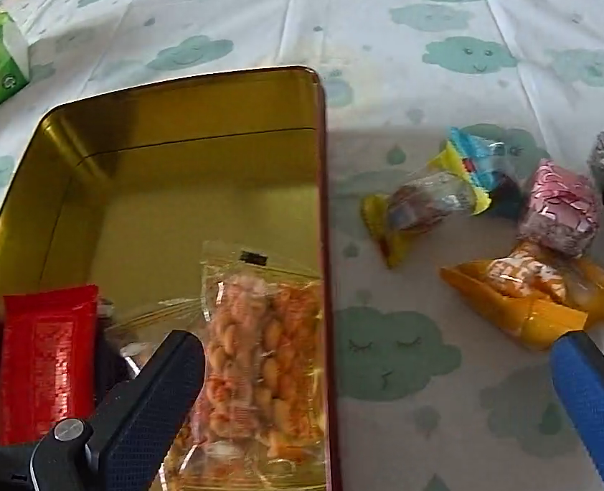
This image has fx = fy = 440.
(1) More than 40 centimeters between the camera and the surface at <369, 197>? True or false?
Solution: False
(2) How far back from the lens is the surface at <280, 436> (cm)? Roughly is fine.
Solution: Close to 16 centimeters.
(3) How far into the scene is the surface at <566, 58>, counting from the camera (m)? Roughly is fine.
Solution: Roughly 0.26 meters from the viewpoint.
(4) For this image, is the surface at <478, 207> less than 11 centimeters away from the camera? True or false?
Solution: False
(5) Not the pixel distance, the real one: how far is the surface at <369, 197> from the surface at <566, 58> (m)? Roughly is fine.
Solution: Roughly 0.20 meters in a straight line.
